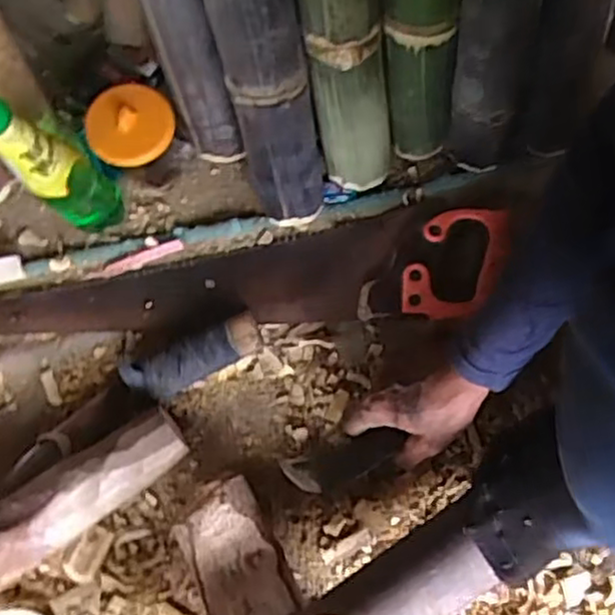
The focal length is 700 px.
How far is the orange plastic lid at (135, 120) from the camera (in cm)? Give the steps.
Opposite edges: (84, 125), (176, 125)
Physical size ≈ 8.5 cm
Size in pixels = 176 - 84 = 92 px
Distance from the camera = focal length · physical size / size in pixels = 700 · 8.5 / 92 = 64.7 cm
